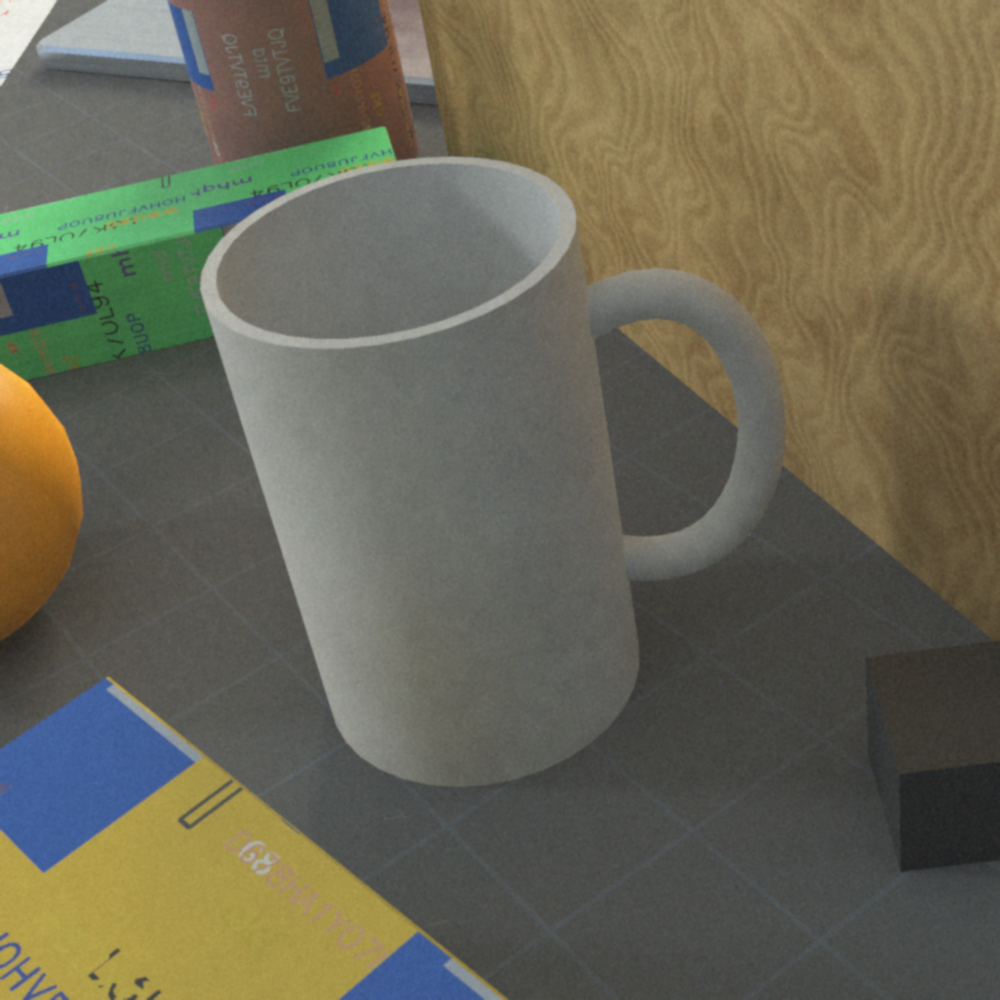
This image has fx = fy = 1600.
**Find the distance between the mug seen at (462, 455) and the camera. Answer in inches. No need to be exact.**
11 inches

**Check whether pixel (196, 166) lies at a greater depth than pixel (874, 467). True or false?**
true

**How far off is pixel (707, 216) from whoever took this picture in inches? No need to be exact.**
16 inches

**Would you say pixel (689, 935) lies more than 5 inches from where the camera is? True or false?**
true

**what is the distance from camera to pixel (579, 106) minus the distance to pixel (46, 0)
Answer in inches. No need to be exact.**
-15 inches

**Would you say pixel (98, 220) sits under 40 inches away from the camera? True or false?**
true

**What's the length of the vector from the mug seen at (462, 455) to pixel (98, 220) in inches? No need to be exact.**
10 inches

